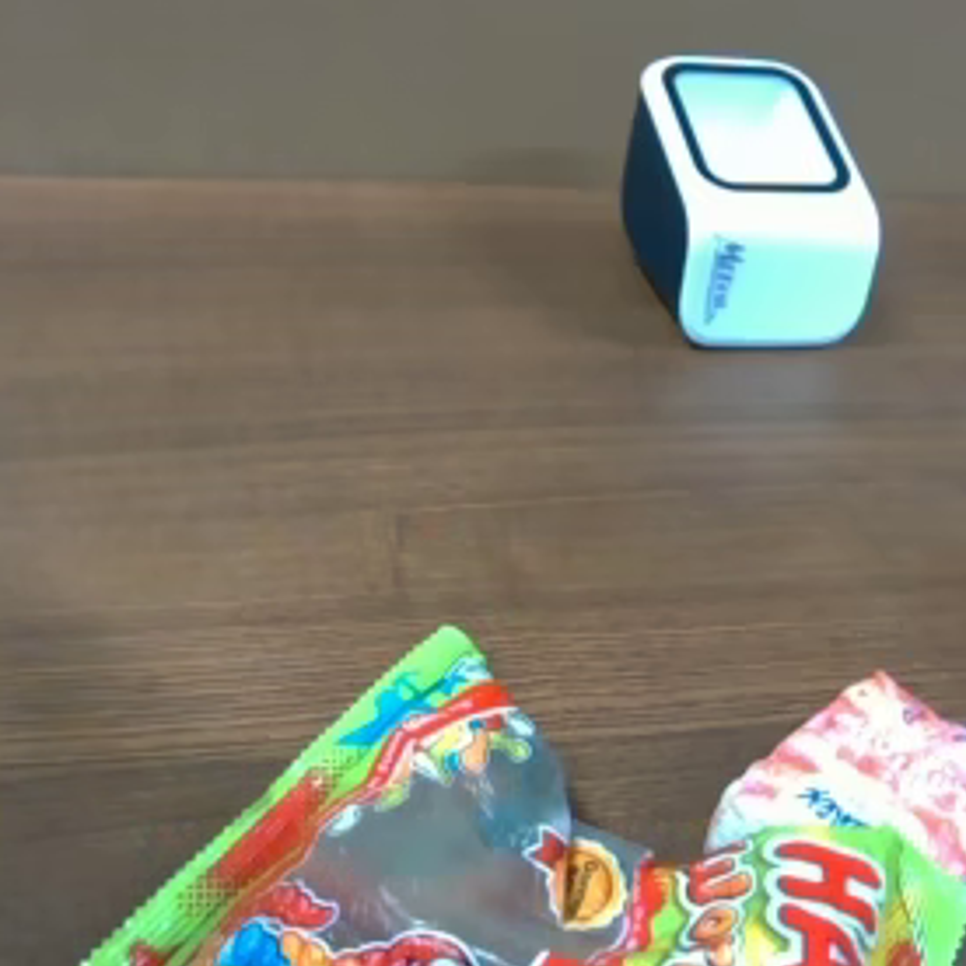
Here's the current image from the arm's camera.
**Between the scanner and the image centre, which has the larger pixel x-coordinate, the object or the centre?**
The object

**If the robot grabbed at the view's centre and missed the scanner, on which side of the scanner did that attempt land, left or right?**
Left

